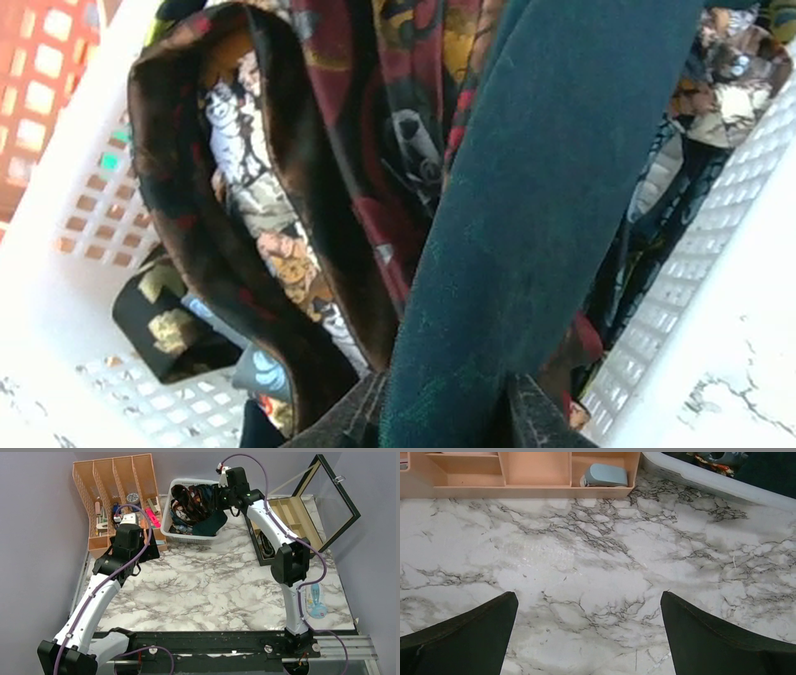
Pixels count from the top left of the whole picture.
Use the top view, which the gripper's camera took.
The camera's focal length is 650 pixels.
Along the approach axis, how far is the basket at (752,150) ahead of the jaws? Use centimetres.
11.7 centimetres
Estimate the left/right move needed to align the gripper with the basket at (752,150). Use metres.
right 0.110 metres
